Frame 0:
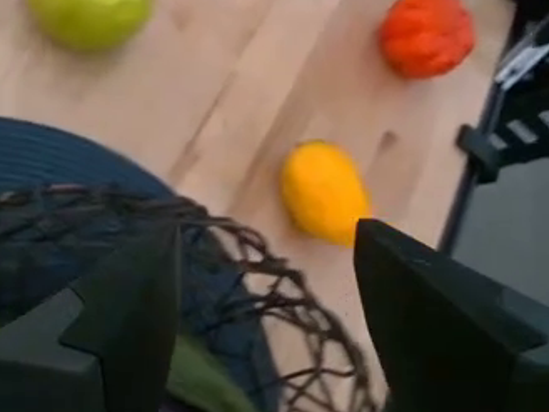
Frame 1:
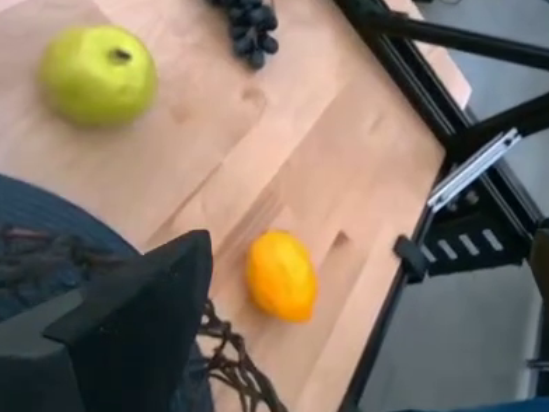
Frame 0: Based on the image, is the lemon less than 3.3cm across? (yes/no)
No
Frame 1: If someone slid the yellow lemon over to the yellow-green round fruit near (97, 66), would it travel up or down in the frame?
Up
